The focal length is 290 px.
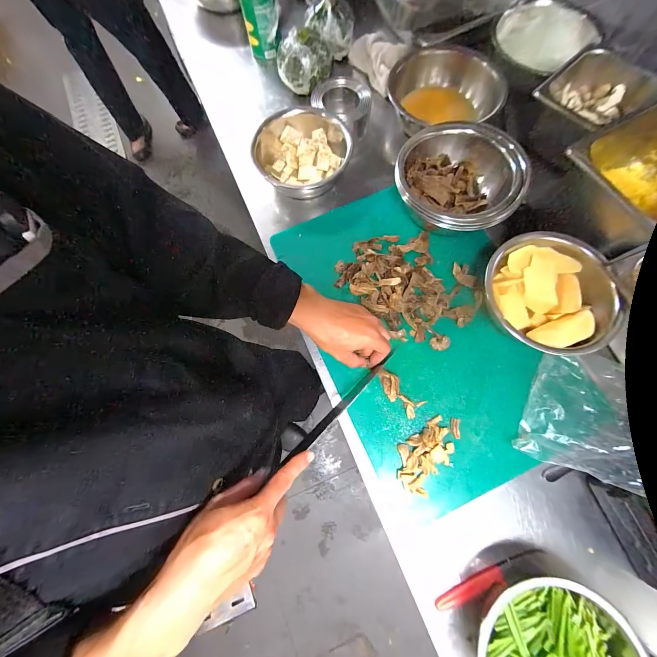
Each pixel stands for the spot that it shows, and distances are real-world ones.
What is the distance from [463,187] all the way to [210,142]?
174.0cm

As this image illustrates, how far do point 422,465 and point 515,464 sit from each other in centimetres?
12.7

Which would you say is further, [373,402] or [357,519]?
[357,519]

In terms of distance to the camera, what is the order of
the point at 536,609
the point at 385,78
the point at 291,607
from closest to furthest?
the point at 536,609
the point at 385,78
the point at 291,607

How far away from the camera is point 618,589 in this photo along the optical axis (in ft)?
1.226

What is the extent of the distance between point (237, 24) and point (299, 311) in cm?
85.7

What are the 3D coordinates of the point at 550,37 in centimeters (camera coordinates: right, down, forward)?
(46.0, -60.2, 59.0)

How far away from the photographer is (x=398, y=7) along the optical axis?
1.736ft

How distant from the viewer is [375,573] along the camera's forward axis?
1.071 meters

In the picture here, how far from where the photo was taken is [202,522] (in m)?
0.262

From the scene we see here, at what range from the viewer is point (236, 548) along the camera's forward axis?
9.98 inches

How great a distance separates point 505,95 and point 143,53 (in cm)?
173.9

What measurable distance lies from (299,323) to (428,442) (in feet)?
0.787

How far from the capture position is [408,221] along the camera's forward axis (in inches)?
19.39

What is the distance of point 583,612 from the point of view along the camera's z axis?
0.339 m

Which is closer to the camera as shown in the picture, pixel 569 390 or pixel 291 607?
pixel 569 390

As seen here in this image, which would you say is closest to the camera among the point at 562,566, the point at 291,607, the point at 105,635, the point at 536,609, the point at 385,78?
the point at 105,635

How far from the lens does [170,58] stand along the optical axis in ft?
4.527

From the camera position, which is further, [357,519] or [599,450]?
[357,519]

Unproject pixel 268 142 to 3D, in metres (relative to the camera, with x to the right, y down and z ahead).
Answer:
(-0.124, -0.384, 0.587)

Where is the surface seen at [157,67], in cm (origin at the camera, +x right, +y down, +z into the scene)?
(-84.7, -129.2, 141.0)

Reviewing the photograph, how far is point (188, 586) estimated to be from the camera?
0.785 feet

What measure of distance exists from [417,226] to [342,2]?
1.715ft
